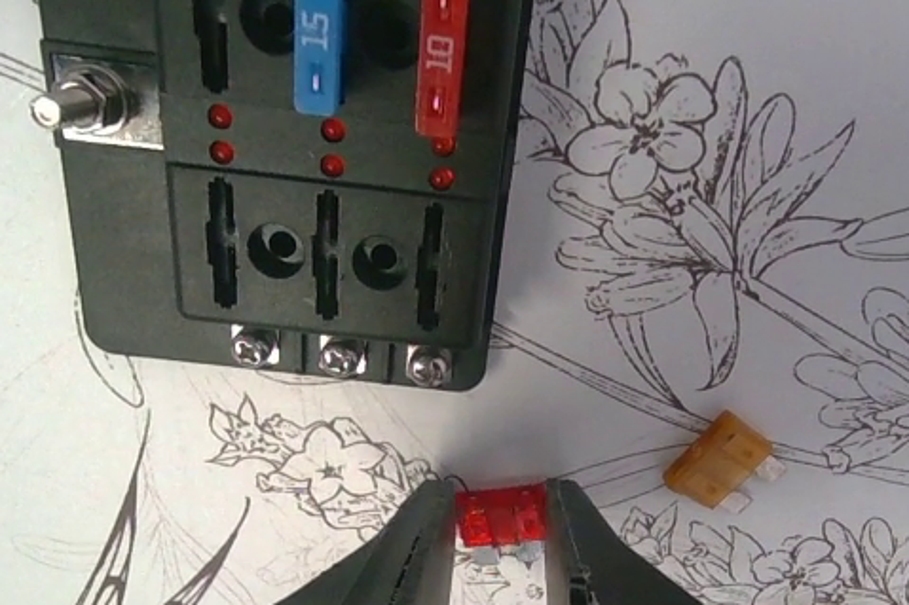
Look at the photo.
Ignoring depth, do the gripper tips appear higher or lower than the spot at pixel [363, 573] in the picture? higher
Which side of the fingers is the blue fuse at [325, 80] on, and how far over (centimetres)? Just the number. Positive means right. -1.6
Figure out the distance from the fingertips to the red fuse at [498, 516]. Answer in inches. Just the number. 0.2
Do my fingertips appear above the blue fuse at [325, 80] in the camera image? no
